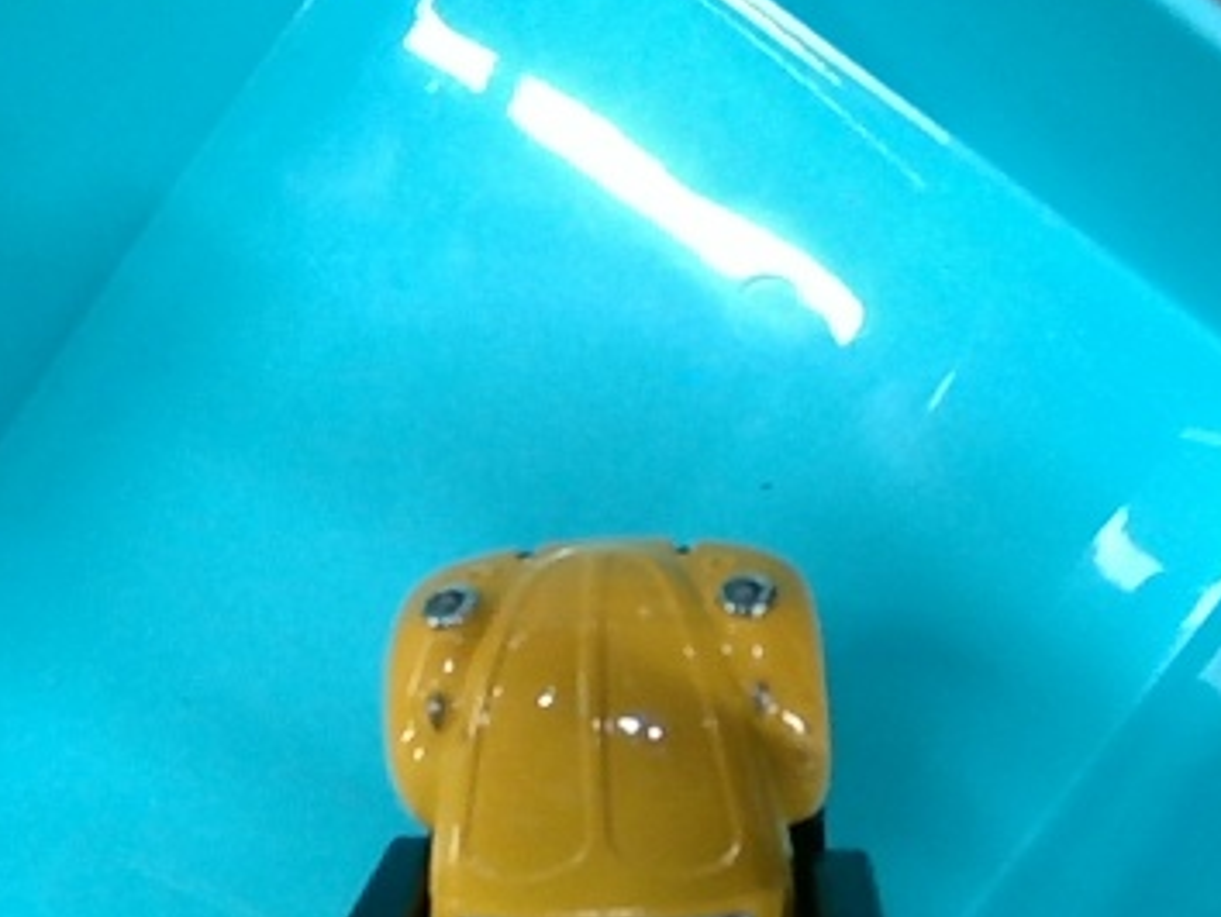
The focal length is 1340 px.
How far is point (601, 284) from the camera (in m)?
0.272
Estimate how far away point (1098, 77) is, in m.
0.201
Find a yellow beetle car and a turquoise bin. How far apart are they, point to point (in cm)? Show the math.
Yellow beetle car: at (605, 704), depth ≈ 13.7 cm
Turquoise bin: at (419, 94), depth ≈ 26.8 cm
Gap across the image ≈ 11.0 cm
Depth gap = 26.8 − 13.7 = 13.1 cm
Distance = √(gap across the image² + depth gap²) = √(11.0² + 13.1²) = 17.1 cm
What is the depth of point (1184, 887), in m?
0.235
